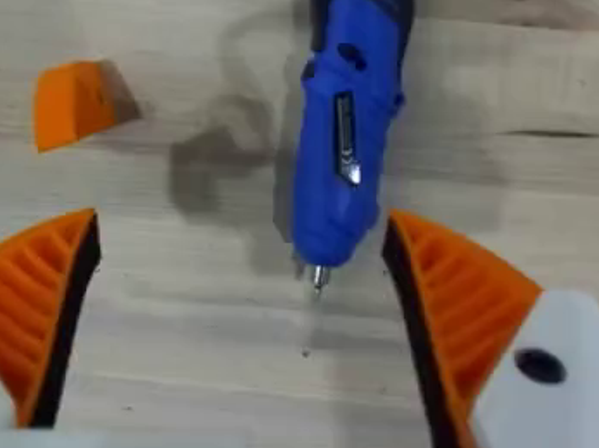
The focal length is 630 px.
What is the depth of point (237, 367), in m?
0.41
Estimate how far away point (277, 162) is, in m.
0.38
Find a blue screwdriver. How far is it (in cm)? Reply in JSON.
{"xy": [361, 4], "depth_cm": 32.2}
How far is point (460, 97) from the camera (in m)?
0.37
